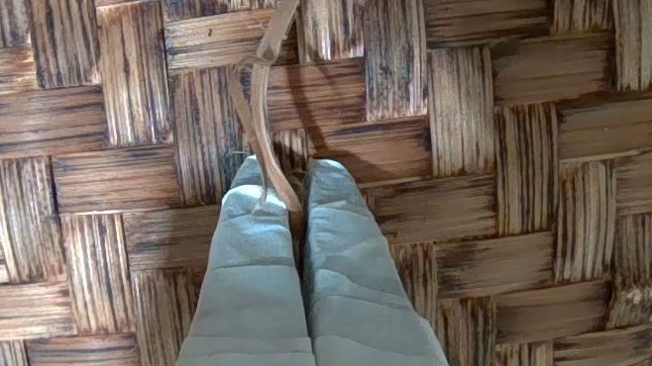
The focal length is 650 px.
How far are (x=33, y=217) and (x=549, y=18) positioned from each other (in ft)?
0.40

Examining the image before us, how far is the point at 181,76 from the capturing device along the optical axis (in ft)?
0.45

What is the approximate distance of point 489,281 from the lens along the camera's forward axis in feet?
0.53

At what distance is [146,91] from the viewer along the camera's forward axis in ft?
0.45

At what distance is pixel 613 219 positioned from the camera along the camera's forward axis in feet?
0.53

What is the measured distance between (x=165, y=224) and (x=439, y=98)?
0.222 feet

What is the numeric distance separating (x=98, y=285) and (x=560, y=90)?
11.4 centimetres

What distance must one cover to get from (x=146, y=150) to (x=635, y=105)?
0.11m

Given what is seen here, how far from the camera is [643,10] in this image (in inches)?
5.87

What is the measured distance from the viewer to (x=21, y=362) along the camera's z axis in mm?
151

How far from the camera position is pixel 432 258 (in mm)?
157

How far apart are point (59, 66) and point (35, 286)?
0.174 ft

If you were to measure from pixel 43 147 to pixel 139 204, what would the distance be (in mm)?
25

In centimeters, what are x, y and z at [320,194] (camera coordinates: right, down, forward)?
(-0.2, 0.2, 13.4)

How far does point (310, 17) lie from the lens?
0.14m

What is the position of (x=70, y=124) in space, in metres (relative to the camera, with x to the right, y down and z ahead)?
(-0.057, -0.013, 0.137)

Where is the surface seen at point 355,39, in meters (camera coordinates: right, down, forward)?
(0.006, -0.031, 0.142)

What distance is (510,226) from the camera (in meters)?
0.16
